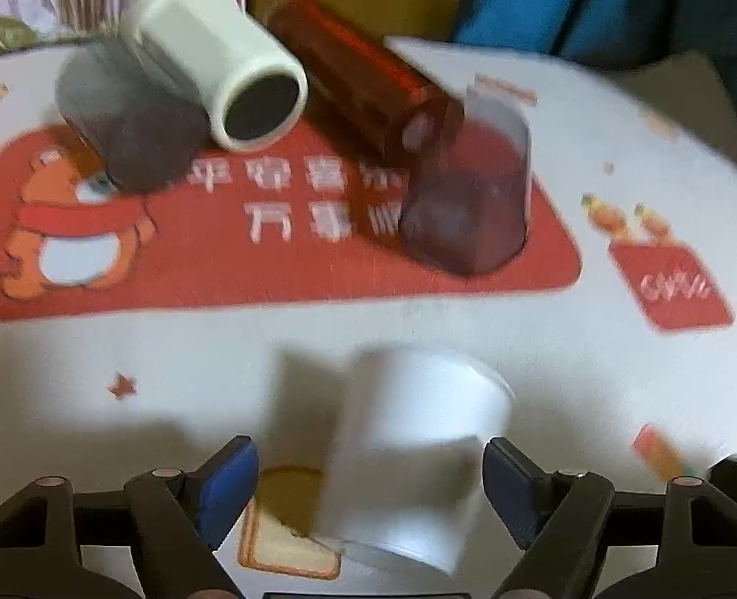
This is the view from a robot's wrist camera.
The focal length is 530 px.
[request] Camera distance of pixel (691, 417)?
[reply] It's roughly 24.8 centimeters from the lens.
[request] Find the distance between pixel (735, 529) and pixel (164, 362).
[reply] Somewhere around 21.3 centimeters.
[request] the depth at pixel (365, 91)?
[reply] Approximately 31.8 centimeters.
